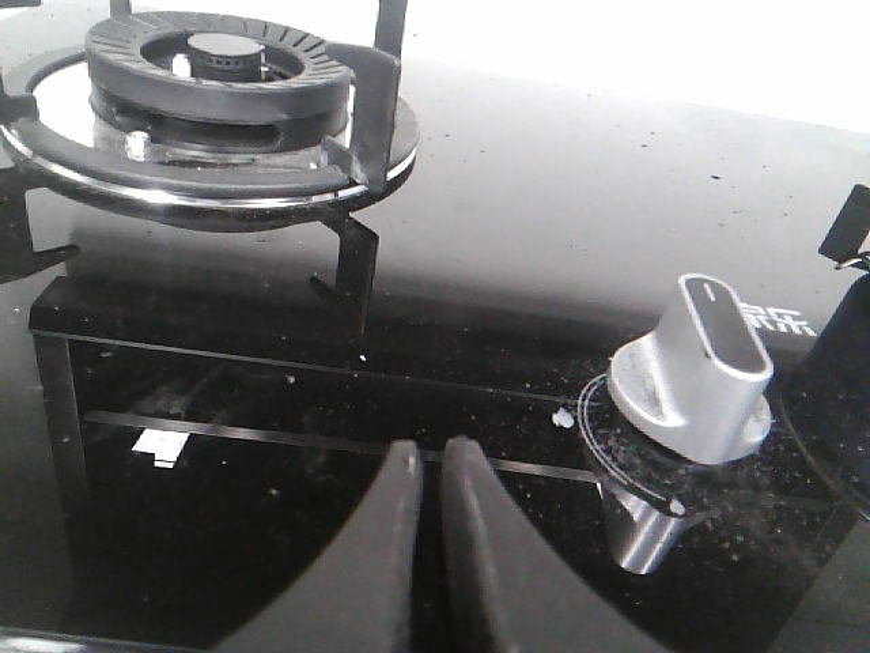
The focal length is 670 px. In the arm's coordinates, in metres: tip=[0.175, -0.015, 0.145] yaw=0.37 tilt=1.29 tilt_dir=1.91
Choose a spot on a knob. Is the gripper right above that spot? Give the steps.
Knob: at (695, 369)
Spot straight below the gripper: (407, 597)
Offset right in the image ~ 0.065 m
Offset up in the image ~ 0.046 m
Image right, in the arm's axes = (cos(yaw), sin(yaw)) = (cos(0.37), sin(0.37)) = (0.932, 0.362)
Image up, in the arm's axes = (-sin(yaw), cos(yaw)) = (-0.362, 0.932)
Move = offset right * image right + offset up * image up = 0.065 * (0.932, 0.362) + 0.046 * (-0.362, 0.932) = (0.044, 0.066) m
Target = tip + move = (0.175, -0.015) + (0.044, 0.066) = (0.219, 0.051) m
Distance to move = sqrt(0.044**2 + 0.066**2) = 0.079 m
Lined up (within 0.02 m)? 0.079 >= 0.02, so no
